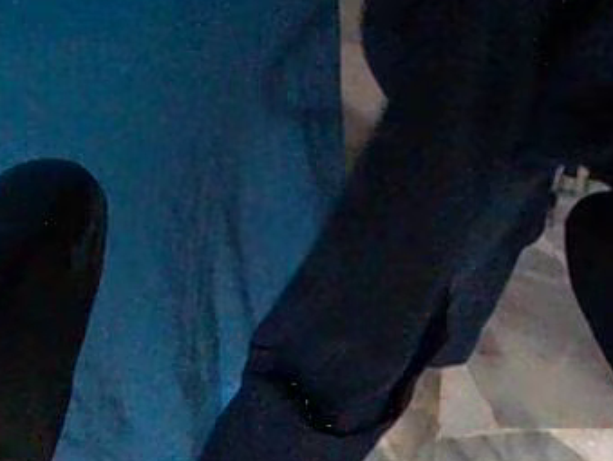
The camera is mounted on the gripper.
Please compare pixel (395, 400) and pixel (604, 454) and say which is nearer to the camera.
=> Pixel (395, 400).
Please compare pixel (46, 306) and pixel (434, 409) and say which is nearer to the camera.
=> Pixel (46, 306).
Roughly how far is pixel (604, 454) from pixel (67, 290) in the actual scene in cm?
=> 80.4 cm.
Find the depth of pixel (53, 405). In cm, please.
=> 8.7 cm.
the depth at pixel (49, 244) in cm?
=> 8.1 cm.
